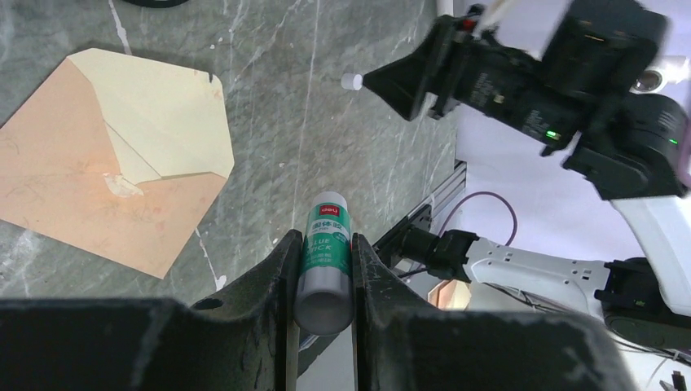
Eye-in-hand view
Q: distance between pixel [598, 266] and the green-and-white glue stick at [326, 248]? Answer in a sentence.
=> Taking depth into account, pixel [598, 266] and the green-and-white glue stick at [326, 248] are 49.7 cm apart.
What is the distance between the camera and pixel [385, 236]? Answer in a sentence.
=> Seen from the camera, pixel [385, 236] lies at a depth of 65.1 cm.
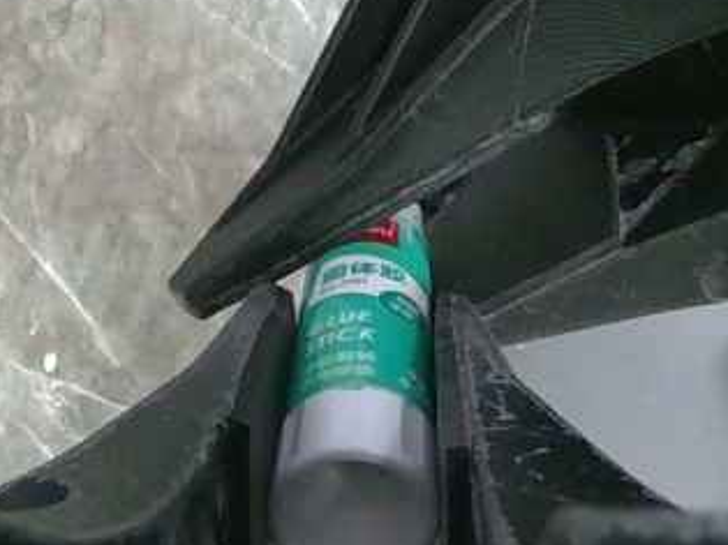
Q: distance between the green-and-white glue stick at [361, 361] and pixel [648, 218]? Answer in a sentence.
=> Taking depth into account, the green-and-white glue stick at [361, 361] and pixel [648, 218] are 5.0 cm apart.
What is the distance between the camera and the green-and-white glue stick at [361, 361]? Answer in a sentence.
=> Seen from the camera, the green-and-white glue stick at [361, 361] lies at a depth of 12.0 cm.
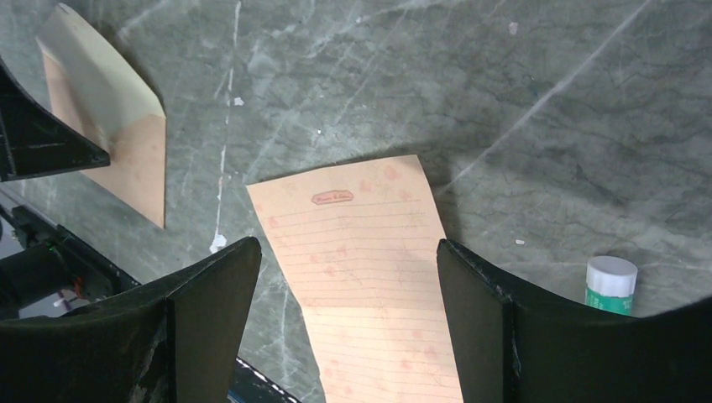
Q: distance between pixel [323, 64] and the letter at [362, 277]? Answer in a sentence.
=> Taking depth into account, pixel [323, 64] and the letter at [362, 277] are 14.2 cm apart.
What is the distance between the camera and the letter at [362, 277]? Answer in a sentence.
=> Seen from the camera, the letter at [362, 277] lies at a depth of 25.4 cm.
